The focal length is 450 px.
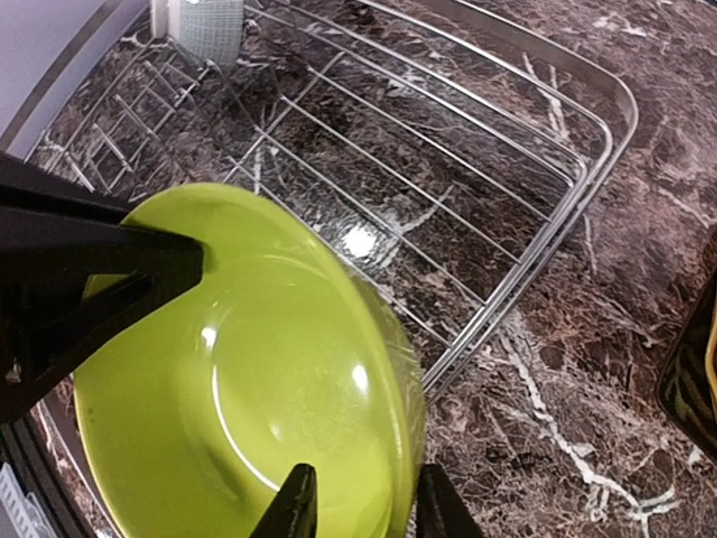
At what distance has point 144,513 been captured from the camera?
122mm

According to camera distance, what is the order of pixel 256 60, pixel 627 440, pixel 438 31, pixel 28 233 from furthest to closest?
1. pixel 256 60
2. pixel 438 31
3. pixel 627 440
4. pixel 28 233

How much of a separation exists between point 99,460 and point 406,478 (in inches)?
4.29

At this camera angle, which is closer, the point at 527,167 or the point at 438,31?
the point at 527,167

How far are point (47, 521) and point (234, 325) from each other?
15.44 inches

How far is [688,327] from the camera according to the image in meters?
0.197

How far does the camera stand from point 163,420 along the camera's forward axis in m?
0.141

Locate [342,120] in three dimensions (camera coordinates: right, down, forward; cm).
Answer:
(-1.2, -11.1, 32.2)

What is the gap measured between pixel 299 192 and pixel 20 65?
457 mm

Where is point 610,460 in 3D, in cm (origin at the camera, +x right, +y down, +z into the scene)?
(14.5, 11.2, 21.4)

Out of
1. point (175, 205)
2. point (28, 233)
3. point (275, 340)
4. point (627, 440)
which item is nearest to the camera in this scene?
point (28, 233)

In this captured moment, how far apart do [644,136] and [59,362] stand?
335 mm

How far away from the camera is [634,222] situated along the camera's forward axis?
0.242 m

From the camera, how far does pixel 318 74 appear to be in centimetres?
34.1

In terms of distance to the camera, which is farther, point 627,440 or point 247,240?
point 627,440

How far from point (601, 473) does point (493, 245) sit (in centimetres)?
15.4

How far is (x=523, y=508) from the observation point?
222 mm

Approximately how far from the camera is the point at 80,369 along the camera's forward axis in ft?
0.398

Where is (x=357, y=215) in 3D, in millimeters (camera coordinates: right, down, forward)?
(0, -36, 299)

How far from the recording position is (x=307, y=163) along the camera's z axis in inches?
12.63

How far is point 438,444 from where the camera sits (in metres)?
0.247

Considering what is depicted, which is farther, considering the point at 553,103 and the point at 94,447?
the point at 553,103

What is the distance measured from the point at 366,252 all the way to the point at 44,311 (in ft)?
0.670
